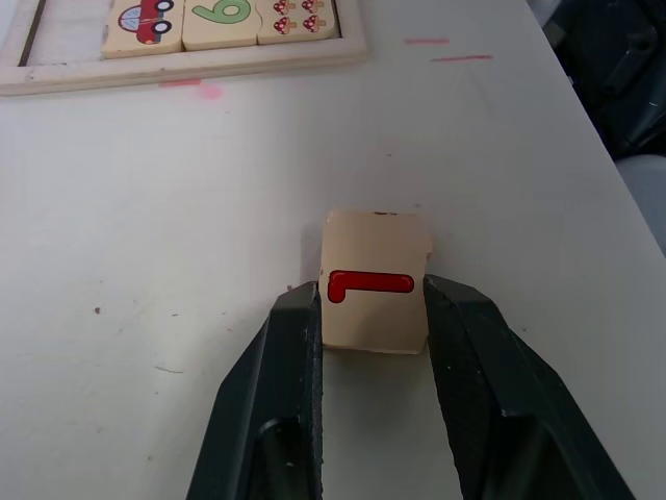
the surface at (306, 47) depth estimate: 15 cm
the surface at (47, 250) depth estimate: 11 cm
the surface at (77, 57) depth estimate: 14 cm
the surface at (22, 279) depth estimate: 11 cm
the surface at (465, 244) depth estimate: 11 cm
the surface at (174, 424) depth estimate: 9 cm
